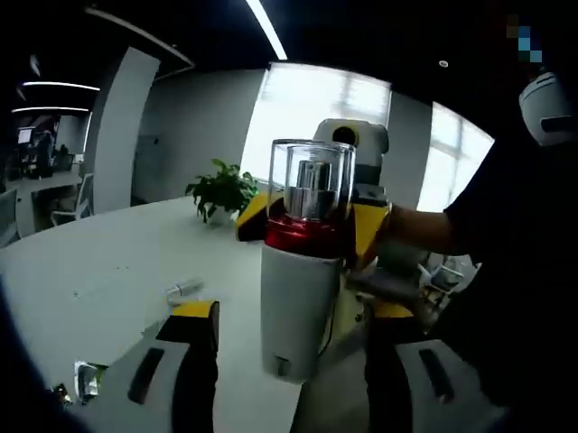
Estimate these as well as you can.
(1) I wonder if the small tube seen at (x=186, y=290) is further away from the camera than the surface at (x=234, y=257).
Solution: no
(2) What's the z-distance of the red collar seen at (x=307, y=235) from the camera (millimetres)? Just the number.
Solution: 75
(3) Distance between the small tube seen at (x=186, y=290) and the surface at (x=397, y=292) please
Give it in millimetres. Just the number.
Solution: 1699
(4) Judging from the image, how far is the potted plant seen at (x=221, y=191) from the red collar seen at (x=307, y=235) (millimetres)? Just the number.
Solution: 937
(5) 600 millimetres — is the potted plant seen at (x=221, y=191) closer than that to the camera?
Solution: no
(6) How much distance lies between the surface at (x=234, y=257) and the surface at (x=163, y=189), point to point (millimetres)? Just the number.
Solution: 2841
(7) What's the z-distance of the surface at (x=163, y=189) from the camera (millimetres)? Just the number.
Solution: 2679
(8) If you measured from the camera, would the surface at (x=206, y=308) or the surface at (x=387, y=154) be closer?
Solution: surface at (x=206, y=308)
